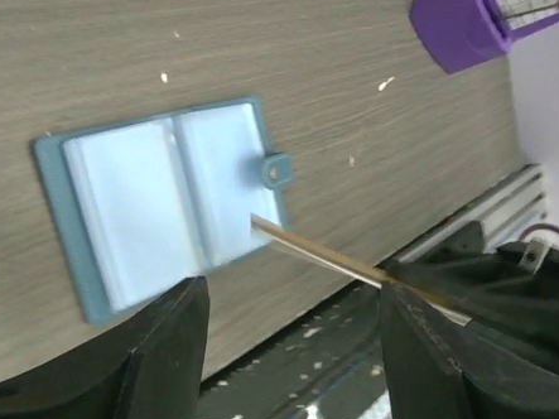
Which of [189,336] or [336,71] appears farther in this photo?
[336,71]

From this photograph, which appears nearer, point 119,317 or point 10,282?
point 10,282

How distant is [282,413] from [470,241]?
1.010 ft

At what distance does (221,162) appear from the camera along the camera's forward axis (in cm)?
35.3

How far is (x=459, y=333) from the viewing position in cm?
10.1

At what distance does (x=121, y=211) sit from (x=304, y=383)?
206 mm

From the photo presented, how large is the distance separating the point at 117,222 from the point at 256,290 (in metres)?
0.122

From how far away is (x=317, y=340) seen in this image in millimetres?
431

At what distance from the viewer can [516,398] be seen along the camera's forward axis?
65mm

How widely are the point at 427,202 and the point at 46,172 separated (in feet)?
1.247

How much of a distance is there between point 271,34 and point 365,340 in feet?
0.873

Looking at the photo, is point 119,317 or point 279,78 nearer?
point 119,317

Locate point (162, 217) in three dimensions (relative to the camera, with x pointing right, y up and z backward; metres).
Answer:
(-0.068, -0.005, -0.322)

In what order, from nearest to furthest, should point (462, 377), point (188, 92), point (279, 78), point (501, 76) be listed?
1. point (462, 377)
2. point (188, 92)
3. point (279, 78)
4. point (501, 76)

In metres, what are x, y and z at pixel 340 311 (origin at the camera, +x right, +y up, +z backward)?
(0.051, -0.085, -0.450)

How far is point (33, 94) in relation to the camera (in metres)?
0.283

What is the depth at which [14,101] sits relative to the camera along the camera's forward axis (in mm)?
276

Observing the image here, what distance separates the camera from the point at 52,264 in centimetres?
28.8

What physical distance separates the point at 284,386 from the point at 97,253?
0.606 ft

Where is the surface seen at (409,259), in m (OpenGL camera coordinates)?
(0.126, -0.048, -0.523)

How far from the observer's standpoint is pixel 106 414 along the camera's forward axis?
0.072 meters

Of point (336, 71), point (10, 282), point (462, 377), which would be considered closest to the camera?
point (462, 377)

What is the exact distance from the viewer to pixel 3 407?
0.205ft
